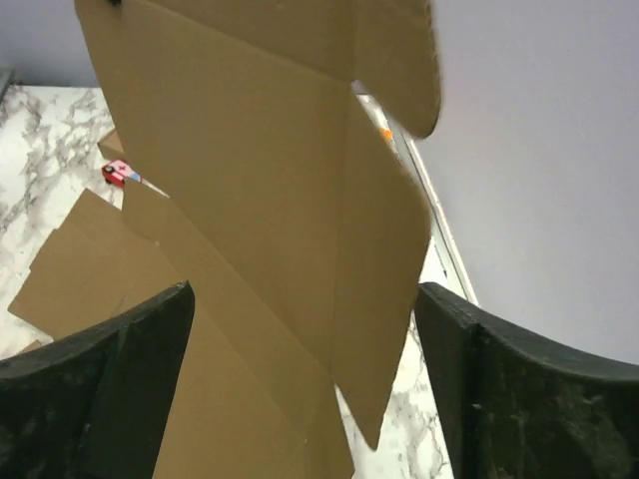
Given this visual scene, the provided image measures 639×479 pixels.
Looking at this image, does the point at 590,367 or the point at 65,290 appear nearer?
the point at 590,367

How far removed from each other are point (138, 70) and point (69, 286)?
29.3cm

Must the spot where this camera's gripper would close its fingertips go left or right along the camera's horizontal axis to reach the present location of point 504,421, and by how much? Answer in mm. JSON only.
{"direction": "right", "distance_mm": 43}

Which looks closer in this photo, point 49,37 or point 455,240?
point 455,240

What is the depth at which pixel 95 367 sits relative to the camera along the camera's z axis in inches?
3.19

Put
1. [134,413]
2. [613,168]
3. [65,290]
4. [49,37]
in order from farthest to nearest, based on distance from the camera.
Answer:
[49,37]
[65,290]
[613,168]
[134,413]

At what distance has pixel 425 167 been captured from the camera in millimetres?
736

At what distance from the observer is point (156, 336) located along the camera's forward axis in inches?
4.35

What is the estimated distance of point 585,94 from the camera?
397 mm

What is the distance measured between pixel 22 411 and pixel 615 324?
0.459 m

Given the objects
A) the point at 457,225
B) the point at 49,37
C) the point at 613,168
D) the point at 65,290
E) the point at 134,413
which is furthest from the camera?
the point at 49,37

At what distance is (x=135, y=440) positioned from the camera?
0.098m

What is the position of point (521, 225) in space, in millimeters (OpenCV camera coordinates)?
(255, -21, 497)

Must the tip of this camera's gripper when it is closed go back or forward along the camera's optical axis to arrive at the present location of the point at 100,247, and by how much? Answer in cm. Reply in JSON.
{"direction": "forward", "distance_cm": 30.1}

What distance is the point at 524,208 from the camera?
49.0 cm

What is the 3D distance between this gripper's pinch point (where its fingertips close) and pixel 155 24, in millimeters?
195

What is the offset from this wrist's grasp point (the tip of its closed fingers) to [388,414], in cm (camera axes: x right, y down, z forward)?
(8.8, 19.0, 32.1)

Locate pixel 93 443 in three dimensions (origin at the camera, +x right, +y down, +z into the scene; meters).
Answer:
(-0.047, 0.042, 0.080)

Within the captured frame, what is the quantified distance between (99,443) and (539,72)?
21.11 inches

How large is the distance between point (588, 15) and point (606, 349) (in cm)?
33.5

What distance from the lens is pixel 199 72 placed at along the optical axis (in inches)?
8.71

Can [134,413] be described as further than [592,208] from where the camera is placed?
No

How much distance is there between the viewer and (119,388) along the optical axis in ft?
0.296

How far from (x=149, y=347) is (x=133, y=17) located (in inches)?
9.45

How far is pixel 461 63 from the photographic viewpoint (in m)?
0.609

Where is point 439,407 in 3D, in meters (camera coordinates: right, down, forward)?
(0.036, 0.051, 0.120)

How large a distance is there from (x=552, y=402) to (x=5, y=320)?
590mm
